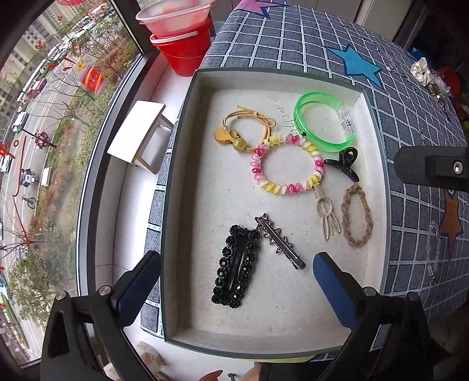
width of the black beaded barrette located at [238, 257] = 0.030 metres.
